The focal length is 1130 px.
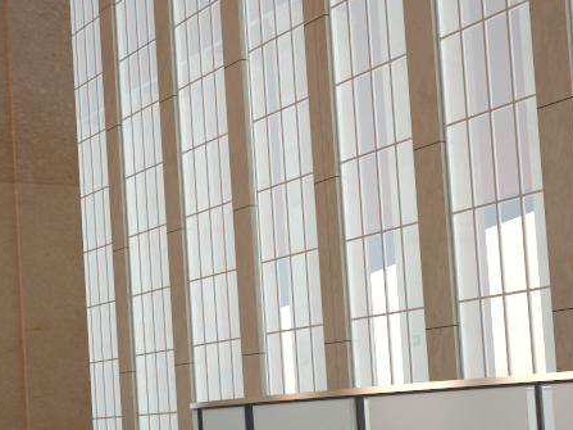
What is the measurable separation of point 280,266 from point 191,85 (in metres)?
6.22

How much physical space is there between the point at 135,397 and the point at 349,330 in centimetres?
998

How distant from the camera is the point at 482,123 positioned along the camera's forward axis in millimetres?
20988

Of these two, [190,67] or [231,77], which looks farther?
[190,67]

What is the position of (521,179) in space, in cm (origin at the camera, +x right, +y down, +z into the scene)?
(415, -63, 2008)

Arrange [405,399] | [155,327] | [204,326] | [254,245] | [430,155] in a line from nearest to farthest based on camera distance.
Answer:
1. [405,399]
2. [430,155]
3. [254,245]
4. [204,326]
5. [155,327]

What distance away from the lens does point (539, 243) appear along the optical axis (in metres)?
19.6

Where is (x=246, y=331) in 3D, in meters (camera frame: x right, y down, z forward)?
(-0.95, 2.78, 26.98)

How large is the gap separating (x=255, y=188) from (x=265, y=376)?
4.47 metres

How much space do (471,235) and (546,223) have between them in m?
2.02

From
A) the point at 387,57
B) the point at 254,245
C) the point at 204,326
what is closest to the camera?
the point at 387,57

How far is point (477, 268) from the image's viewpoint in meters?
20.8

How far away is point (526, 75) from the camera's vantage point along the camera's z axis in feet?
66.1

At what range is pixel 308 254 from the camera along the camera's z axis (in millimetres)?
25308

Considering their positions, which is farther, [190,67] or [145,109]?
[145,109]

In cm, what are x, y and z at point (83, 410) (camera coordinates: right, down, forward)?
(-166, 160, 926)

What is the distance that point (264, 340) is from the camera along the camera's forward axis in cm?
2660

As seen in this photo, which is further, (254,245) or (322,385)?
(254,245)

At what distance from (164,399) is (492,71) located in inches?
556

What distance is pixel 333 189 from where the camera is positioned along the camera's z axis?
80.0 ft

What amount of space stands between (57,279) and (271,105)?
1777 cm

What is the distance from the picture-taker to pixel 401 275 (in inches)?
891

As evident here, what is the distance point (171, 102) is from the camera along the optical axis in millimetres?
30449
